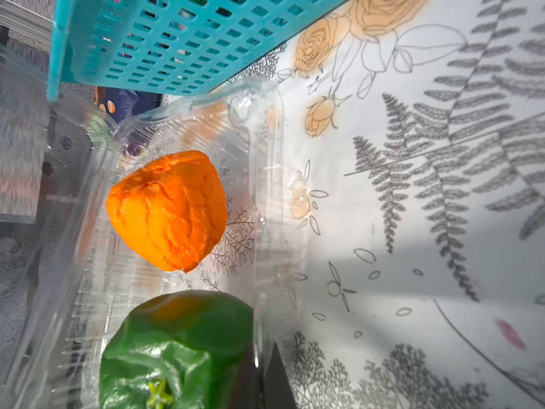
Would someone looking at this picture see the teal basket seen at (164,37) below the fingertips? No.
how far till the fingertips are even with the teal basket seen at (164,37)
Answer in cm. The remaining forward travel before the fingers are even with the teal basket seen at (164,37) is 11.3cm.
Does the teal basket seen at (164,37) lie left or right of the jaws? The lateral correction needed for the teal basket seen at (164,37) is to the left.
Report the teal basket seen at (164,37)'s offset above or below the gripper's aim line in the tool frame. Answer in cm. In the eye-in-hand camera, the up/down gap between the gripper's aim and the teal basket seen at (164,37) is 10.6cm up.
